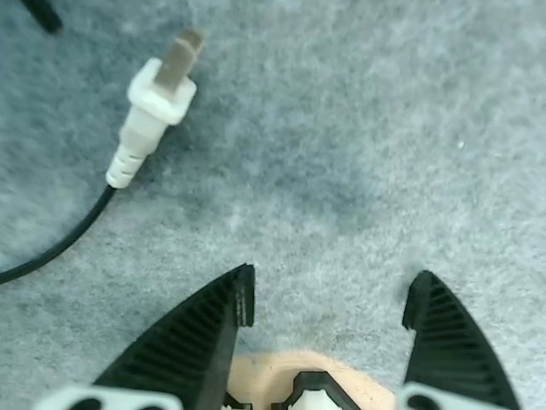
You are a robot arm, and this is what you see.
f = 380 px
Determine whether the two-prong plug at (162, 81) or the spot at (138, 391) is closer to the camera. spot at (138, 391)
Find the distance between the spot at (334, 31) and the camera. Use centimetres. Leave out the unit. 10.4
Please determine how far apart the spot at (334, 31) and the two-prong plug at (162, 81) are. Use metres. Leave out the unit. 0.048
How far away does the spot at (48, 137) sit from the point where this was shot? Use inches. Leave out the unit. 4.9
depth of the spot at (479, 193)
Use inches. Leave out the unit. 5.0
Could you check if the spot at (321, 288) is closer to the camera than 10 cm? no
